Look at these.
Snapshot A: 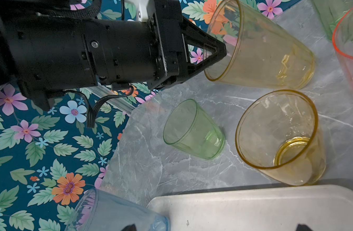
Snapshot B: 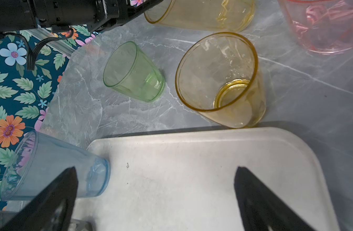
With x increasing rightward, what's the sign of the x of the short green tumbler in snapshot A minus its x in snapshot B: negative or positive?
positive
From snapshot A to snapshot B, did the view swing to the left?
no
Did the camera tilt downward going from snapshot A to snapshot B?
yes
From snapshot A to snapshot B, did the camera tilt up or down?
down
